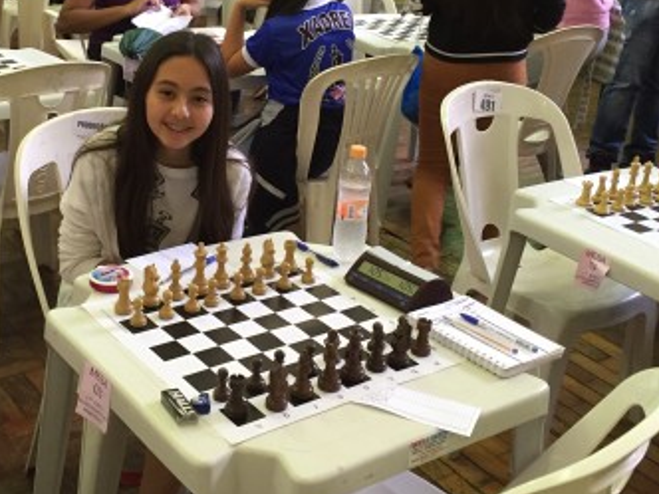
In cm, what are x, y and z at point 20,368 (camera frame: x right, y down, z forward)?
(-84, 33, 266)

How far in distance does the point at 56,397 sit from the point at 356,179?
0.69 m

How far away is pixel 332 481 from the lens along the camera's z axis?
1.28 m

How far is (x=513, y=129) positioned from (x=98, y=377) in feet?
4.93

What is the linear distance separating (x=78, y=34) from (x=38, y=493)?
2047 mm

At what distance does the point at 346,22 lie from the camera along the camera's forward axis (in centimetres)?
295

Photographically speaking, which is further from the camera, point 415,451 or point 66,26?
point 66,26

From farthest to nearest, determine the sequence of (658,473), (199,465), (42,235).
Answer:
(42,235)
(658,473)
(199,465)

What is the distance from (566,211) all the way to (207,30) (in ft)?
5.84

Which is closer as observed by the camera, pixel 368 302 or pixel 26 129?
pixel 368 302

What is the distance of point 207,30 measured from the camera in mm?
3546

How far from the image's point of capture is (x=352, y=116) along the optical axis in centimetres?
299

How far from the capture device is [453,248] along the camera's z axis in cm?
364

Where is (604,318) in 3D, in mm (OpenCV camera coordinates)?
(623, 160, 2350)

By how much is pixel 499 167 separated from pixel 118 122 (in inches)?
39.7

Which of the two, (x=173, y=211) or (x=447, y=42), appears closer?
(x=173, y=211)

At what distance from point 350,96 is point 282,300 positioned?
136 cm

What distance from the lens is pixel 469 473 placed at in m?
2.43

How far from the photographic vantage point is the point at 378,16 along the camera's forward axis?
4176 millimetres

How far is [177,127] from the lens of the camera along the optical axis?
1858 millimetres

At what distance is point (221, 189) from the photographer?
1950mm

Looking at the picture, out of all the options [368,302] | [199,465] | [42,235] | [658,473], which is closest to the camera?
[199,465]

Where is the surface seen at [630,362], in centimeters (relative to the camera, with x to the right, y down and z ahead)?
(75, 29, 261)
